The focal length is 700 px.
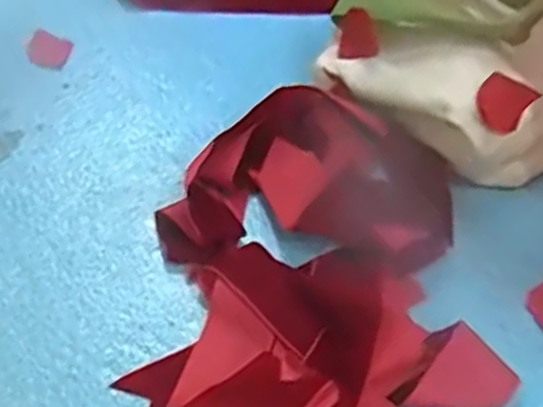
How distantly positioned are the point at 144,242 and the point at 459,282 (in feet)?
0.615

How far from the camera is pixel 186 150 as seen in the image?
0.484m

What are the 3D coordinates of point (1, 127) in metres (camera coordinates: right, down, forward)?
(-0.194, -0.055, 0.482)

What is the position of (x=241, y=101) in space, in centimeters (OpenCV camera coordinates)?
(-2.3, -7.4, 51.2)

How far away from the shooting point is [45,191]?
1.477 feet

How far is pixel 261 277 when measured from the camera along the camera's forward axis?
405mm

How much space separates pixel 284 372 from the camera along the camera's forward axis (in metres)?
0.374

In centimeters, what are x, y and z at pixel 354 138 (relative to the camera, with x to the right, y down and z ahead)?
(5.3, -4.4, 48.4)

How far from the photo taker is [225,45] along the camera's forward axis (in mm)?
553

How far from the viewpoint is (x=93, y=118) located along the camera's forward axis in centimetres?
49.6

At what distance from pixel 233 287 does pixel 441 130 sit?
173mm

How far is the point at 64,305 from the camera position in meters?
0.399

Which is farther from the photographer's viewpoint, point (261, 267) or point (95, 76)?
point (95, 76)

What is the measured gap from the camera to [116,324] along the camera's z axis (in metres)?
0.397

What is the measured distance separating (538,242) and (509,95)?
9.1cm

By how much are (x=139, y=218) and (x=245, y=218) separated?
0.068m

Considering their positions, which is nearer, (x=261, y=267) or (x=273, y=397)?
(x=273, y=397)

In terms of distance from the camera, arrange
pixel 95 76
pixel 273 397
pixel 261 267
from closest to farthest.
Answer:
pixel 273 397 → pixel 261 267 → pixel 95 76

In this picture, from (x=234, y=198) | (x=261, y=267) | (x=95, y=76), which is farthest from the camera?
(x=95, y=76)

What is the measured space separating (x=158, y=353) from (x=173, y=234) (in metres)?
0.080

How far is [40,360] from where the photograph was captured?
0.377 metres

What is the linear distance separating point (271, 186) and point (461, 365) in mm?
155
